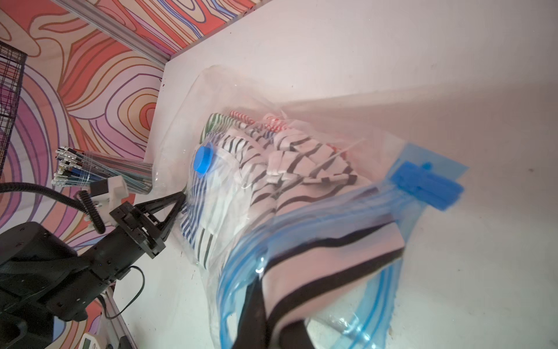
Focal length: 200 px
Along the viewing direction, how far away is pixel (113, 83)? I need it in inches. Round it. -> 23
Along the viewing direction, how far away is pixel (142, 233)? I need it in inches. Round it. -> 12
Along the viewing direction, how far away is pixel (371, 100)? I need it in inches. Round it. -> 8
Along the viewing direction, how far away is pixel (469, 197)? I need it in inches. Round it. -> 6
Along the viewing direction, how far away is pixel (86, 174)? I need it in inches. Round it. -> 17
